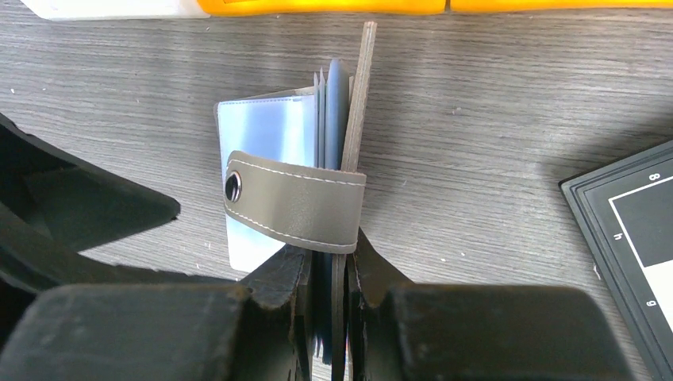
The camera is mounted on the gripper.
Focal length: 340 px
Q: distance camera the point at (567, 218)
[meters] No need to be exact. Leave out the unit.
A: 0.18
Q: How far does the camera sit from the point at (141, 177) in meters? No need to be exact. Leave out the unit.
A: 0.26
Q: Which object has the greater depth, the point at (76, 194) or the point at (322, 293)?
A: point at (76, 194)
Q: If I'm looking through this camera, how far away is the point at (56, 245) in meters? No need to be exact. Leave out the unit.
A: 0.09
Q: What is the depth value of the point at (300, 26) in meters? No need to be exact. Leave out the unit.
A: 0.19
